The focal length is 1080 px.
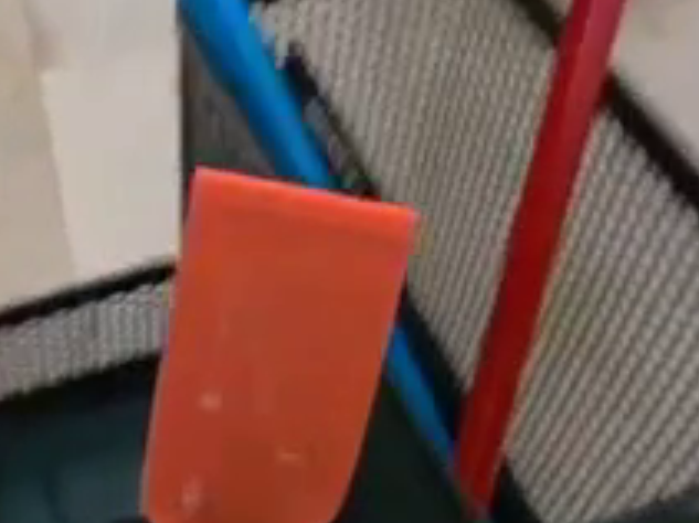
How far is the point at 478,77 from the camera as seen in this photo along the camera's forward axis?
7.33 inches

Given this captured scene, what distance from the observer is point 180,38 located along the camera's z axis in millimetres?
170

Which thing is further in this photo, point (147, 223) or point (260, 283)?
point (147, 223)

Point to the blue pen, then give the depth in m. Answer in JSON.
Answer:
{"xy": [256, 84], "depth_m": 0.161}

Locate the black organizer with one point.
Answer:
(614, 425)

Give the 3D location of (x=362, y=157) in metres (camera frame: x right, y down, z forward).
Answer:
(0.001, -0.017, 0.182)

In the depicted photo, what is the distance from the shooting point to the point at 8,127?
28.6 cm

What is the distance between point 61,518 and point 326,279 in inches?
5.57

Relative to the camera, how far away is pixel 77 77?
302 millimetres

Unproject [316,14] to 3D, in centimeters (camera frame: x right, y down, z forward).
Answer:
(-0.6, -3.9, 17.9)

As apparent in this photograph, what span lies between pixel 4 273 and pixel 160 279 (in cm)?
5.7

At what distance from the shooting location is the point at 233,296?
0.093 m

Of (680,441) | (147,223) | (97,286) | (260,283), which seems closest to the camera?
(260,283)

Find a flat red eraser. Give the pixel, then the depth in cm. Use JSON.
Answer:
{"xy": [266, 402], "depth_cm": 9.5}

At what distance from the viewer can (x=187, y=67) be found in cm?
17.5

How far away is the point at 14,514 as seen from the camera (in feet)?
0.692

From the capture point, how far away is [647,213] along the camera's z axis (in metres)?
0.163

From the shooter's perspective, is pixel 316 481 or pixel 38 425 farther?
pixel 38 425

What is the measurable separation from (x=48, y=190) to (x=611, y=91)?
6.16 inches
